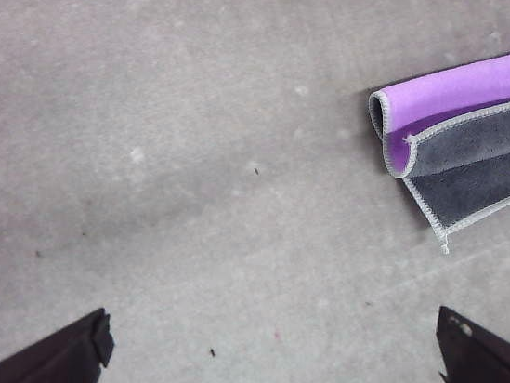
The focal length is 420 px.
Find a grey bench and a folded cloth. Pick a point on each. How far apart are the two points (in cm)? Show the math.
Grey bench: at (196, 184), depth ≈ 28.7 cm
Folded cloth: at (476, 137), depth ≈ 30.0 cm
Offset across the image ≈ 19.8 cm
Depth offset = 30.0 - 28.7 = 1.3 cm
Distance = √(offset across the image² + depth offset²) = √(19.8² + 1.3²) = 19.8 cm
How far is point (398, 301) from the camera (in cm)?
30.5
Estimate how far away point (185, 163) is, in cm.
28.8
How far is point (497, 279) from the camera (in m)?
0.323
